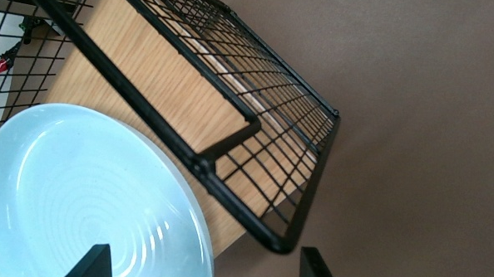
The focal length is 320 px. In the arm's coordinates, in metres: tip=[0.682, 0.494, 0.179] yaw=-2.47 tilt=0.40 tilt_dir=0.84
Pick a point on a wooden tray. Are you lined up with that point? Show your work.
Wooden tray: at (161, 94)
Spot straight below the gripper: (226, 234)
Error right in the image ≈ -0.036 m
Error up in the image ≈ 0.080 m
Image right, in the arm's axes = (cos(yaw), sin(yaw)) = (cos(-2.47), sin(-2.47)) = (-0.783, -0.622)
Image up, in the arm's axes = (-sin(yaw), cos(yaw)) = (0.622, -0.783)
Move = error right * image right + error up * image up = -0.036 * (-0.783, -0.622) + 0.080 * (0.622, -0.783) = (0.078, -0.040) m
Goal = tip + move = (0.682, 0.494) + (0.078, -0.040) = (0.760, 0.454) m
Length of the move = sqrt(0.078^2 + (-0.040)^2) = 0.088 m
Lined up (within 0.02 m)? 0.088 >= 0.02, so no
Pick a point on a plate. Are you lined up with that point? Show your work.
Plate: at (86, 211)
Spot straight below the gripper: (226, 234)
Error right in the image ≈ -0.098 m
Error up in the image ≈ 0.002 m
Image right, in the arm's axes = (cos(yaw), sin(yaw)) = (cos(-2.47), sin(-2.47)) = (-0.783, -0.622)
Image up, in the arm's axes = (-sin(yaw), cos(yaw)) = (0.622, -0.783)
Move = error right * image right + error up * image up = -0.098 * (-0.783, -0.622) + 0.002 * (0.622, -0.783) = (0.078, 0.059) m
Goal = tip + move = (0.682, 0.494) + (0.078, 0.059) = (0.760, 0.553) m
Length of the move = sqrt(0.078^2 + 0.059^2) = 0.098 m
Lined up (within 0.02 m)? 0.098 >= 0.02, so no
